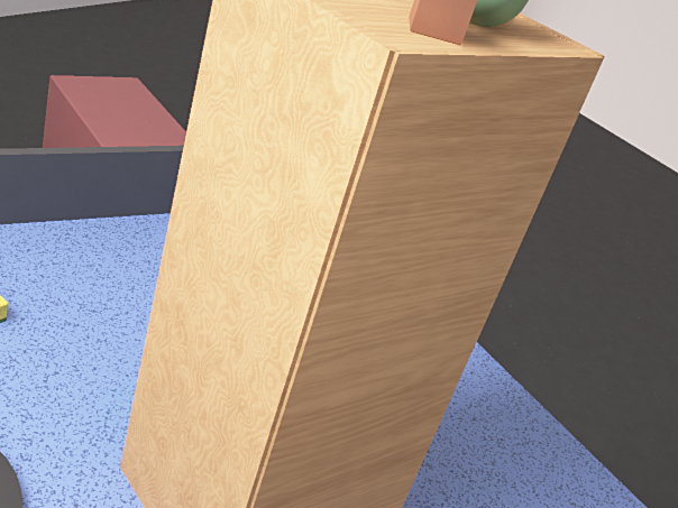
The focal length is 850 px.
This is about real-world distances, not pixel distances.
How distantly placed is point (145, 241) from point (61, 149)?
205 millimetres

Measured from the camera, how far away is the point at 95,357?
3.756 feet

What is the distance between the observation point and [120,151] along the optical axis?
4.573 feet

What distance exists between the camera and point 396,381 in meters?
0.81

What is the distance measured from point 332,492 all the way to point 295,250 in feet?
1.01

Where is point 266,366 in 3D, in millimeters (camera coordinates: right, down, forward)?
(-62, 96, 724)

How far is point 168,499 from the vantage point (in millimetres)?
904

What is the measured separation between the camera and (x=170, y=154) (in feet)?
4.75

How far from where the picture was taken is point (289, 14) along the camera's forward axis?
2.099ft

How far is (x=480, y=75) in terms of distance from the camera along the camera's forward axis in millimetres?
628

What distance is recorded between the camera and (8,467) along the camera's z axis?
0.93 meters

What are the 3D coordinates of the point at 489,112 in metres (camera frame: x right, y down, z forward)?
(0.116, -0.109, 0.660)

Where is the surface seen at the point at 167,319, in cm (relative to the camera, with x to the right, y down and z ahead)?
(-17.4, 6.6, 85.4)

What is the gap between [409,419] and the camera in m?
0.87

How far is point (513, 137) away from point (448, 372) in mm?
272
